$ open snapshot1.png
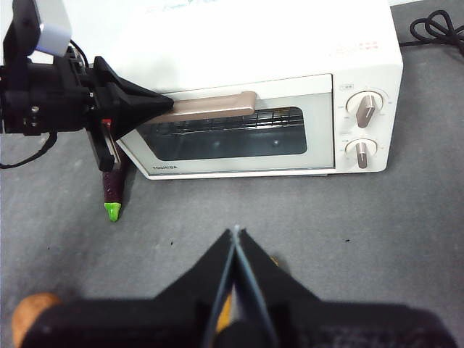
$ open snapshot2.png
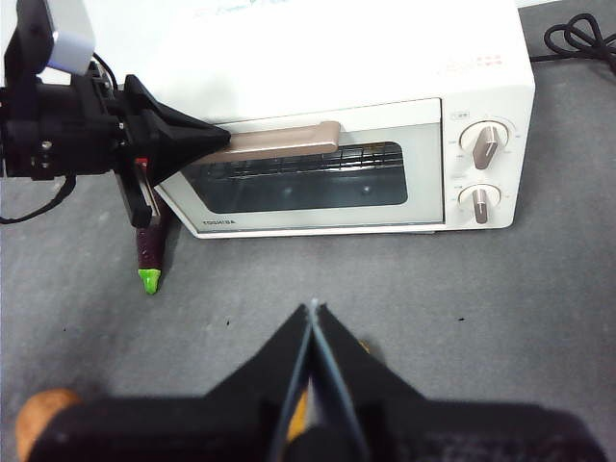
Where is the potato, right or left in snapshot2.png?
left
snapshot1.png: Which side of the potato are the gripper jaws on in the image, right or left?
right
